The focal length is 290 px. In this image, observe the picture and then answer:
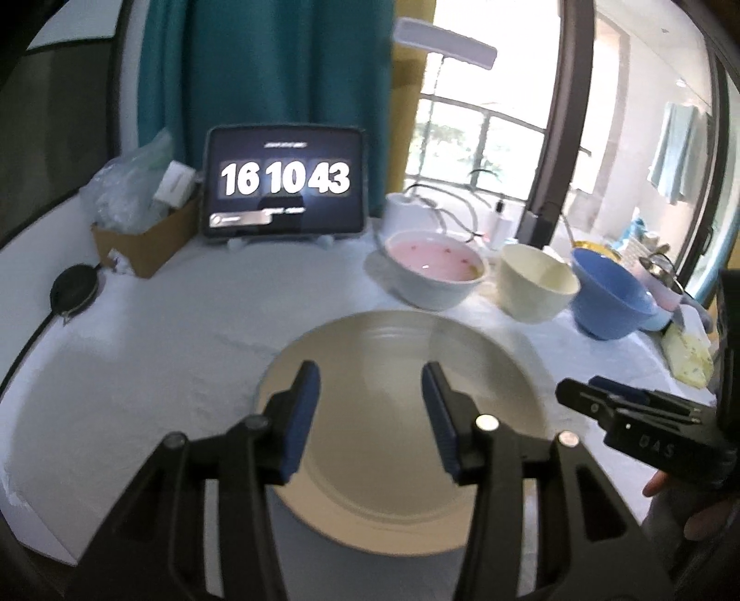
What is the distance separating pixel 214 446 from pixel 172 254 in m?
0.364

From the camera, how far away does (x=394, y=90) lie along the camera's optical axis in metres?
0.342

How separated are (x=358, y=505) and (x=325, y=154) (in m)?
0.427

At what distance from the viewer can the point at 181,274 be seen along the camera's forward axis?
304 millimetres

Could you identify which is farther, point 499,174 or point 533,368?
point 499,174

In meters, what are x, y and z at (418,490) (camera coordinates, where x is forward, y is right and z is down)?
(0.155, 0.034, 0.128)

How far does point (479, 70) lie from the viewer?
1373 millimetres

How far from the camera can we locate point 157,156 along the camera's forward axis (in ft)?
0.867

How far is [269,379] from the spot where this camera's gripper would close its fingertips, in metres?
0.087

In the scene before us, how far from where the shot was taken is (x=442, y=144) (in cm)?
173.5

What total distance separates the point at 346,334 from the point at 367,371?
0.037 metres

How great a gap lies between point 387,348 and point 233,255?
25.0cm

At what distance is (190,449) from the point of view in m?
0.065

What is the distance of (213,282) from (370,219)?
29.3 cm

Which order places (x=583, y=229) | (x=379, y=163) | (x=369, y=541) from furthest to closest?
(x=583, y=229), (x=379, y=163), (x=369, y=541)

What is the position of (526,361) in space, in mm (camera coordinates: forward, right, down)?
(267, 171, 68)

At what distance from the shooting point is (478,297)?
35.2 cm

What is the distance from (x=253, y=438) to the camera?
69 millimetres

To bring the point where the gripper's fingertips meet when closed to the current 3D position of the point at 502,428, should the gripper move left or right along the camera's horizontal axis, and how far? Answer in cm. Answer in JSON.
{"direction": "right", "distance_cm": 4.0}

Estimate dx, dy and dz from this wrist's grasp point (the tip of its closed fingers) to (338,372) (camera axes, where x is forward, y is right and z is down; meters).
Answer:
(0.093, -0.023, 0.025)

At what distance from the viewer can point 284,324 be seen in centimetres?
26.8

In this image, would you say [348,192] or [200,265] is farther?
[348,192]

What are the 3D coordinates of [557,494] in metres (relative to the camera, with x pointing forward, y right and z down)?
(0.047, 0.049, 0.051)

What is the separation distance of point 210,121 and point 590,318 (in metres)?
0.661

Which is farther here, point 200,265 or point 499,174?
point 499,174

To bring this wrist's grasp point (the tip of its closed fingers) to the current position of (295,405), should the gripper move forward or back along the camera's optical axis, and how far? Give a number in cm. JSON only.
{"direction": "back", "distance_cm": 4.4}

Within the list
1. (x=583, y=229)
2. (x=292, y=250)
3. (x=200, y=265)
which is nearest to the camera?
(x=200, y=265)
